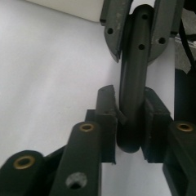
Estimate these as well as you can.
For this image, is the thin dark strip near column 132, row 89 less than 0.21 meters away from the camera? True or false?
True.
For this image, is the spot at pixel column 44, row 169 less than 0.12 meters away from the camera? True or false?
True.
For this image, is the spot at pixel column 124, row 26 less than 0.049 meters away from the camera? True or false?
False.
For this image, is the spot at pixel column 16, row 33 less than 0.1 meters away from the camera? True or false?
False.
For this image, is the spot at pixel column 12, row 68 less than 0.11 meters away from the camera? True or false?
False.
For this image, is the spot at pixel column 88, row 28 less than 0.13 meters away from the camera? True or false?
False.
